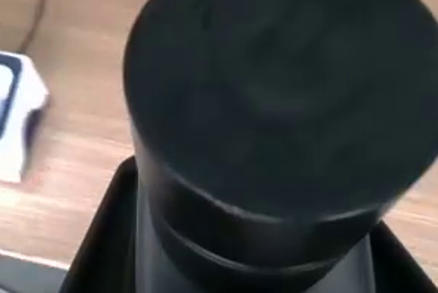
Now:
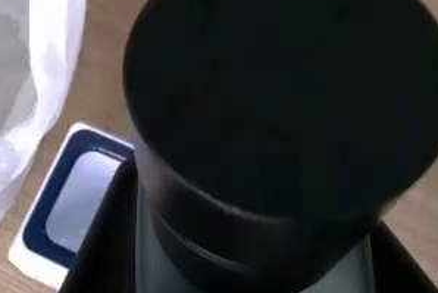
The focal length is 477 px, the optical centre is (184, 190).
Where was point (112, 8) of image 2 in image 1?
out of view
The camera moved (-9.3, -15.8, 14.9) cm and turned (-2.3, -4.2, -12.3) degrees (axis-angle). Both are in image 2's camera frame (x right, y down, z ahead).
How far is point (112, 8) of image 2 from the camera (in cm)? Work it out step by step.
Match in image 1: out of view, so can't triangulate
Depth by eye ~ 42.9 cm
